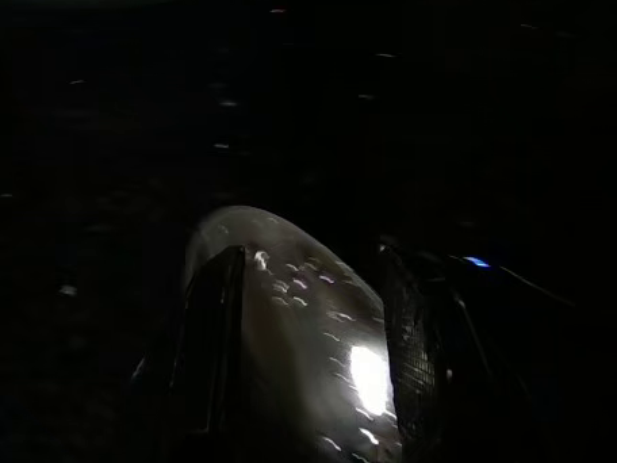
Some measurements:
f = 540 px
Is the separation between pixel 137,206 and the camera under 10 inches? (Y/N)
Y.
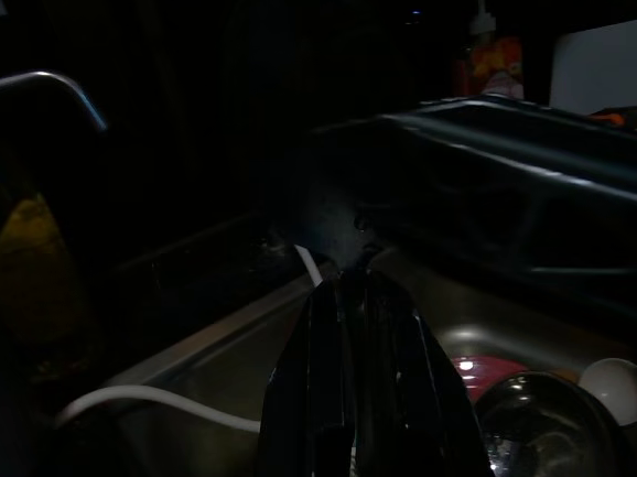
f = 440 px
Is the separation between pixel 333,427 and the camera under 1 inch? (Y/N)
N.
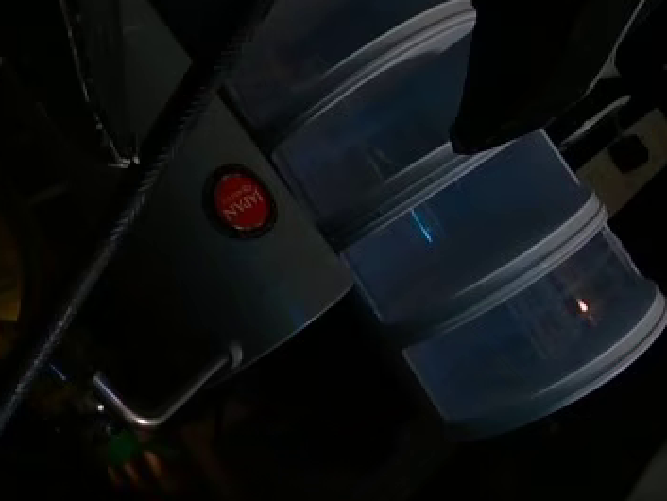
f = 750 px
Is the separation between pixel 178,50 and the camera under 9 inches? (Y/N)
N.
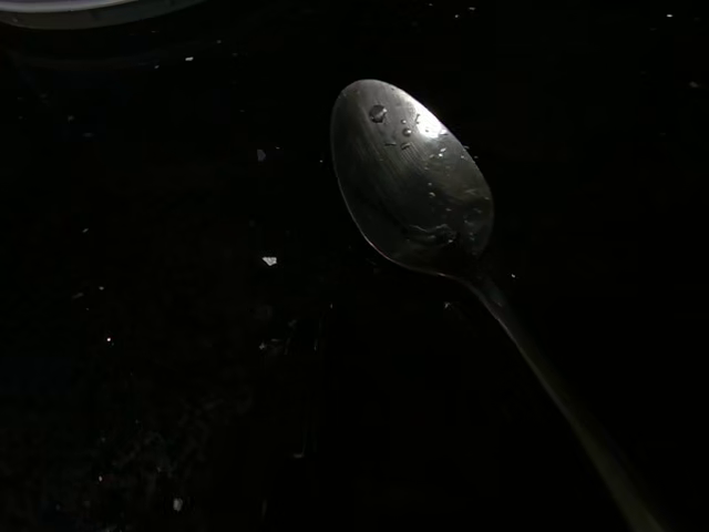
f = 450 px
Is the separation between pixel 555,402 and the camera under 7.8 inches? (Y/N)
Y.
